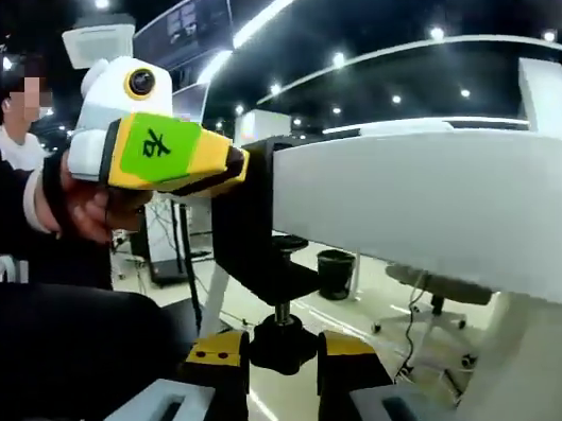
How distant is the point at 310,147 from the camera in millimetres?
54

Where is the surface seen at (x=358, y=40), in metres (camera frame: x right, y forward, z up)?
(1.050, 2.327, 2.403)

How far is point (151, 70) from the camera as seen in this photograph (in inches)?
4.76

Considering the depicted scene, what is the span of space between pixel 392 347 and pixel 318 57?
3.728 meters

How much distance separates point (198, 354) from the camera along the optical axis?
7.2 cm

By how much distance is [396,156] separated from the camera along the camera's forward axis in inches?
1.41

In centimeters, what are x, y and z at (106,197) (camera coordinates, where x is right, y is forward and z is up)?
(-11.3, 11.3, 1.0)

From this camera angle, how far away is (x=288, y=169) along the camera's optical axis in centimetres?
6.1

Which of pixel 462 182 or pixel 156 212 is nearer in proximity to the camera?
pixel 462 182

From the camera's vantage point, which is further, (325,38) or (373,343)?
(325,38)

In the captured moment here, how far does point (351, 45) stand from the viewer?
2.459 metres

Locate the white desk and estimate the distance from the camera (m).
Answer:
[435,209], 0.030 m

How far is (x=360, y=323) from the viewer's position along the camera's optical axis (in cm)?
106.3

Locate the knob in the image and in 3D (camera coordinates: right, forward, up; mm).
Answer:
(282,345), at (0, 93, -64)

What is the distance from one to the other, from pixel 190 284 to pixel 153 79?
1.018m

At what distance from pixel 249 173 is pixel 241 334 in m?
0.073

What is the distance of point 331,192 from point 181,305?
130.4 cm

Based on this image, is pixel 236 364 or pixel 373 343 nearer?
pixel 236 364

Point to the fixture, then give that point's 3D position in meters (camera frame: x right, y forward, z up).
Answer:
[260,240], at (-0.006, 0.069, -0.009)

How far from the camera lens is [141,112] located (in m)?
0.058
